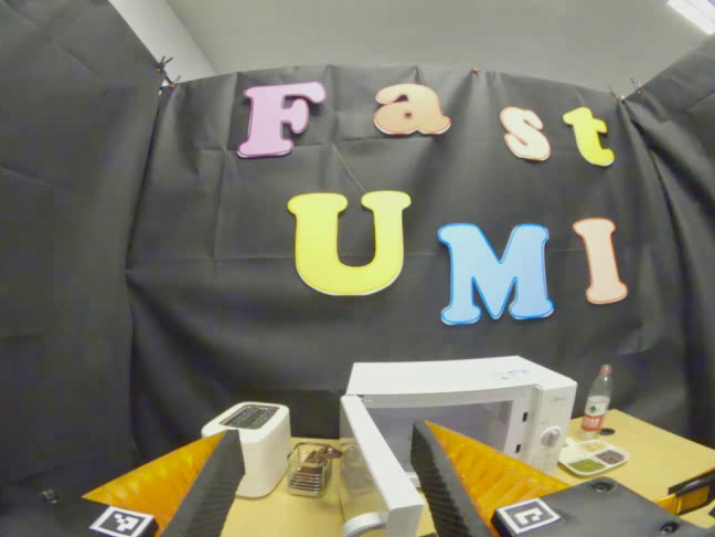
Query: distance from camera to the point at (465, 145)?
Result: about 42.3 inches
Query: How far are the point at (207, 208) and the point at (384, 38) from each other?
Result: about 87.2 inches
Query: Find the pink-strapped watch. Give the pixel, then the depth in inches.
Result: I can't answer that: there isn't a pink-strapped watch in the photo.
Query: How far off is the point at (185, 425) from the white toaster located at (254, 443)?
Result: about 20.7 inches
